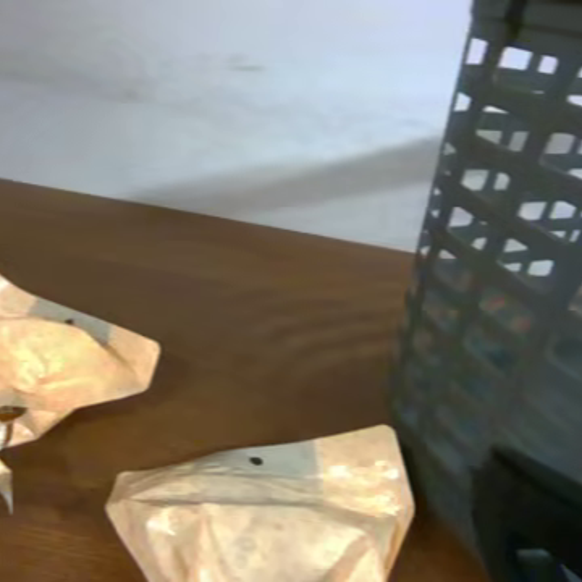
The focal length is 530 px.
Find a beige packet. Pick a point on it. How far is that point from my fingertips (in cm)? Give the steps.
Where the fingertips would meet: at (216, 478), depth ≈ 9.5 cm
Beige packet: at (286, 511), depth ≈ 22.8 cm
Ahead = object depth - fingertip depth = 22.8 - 9.5 = 13.3 cm
Right of the fingertips ≈ 2.9 cm
Down from the fingertips ≈ 6.2 cm
Straight-line distance = √(ahead² + right² + down²) = √(13.3² + 2.9² + 6.2²) = 15.0 cm
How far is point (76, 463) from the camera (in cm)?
29.6
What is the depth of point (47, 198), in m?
0.604
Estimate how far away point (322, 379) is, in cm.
39.4
